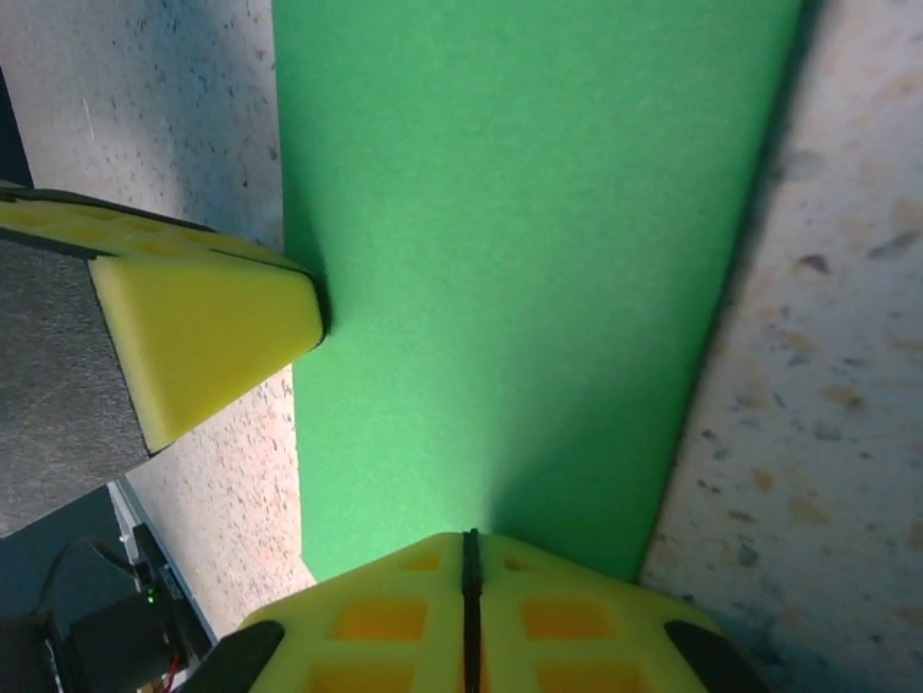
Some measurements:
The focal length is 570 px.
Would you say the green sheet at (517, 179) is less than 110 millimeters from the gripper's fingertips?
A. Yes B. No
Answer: A.
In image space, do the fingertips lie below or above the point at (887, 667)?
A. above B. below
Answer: A.
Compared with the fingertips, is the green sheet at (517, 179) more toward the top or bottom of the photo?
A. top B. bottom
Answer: A.
